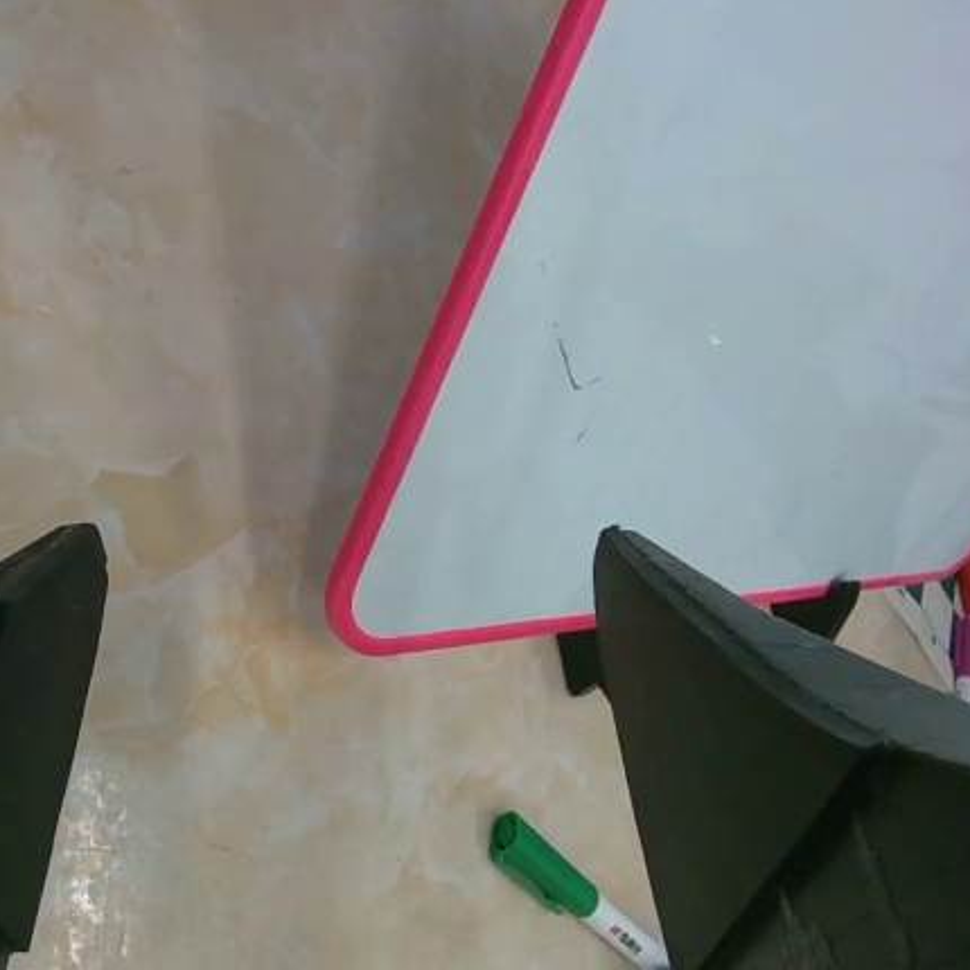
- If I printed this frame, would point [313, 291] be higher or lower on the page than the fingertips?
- Higher
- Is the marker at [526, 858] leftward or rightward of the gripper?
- Right
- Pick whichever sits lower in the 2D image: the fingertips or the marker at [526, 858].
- The marker at [526, 858]
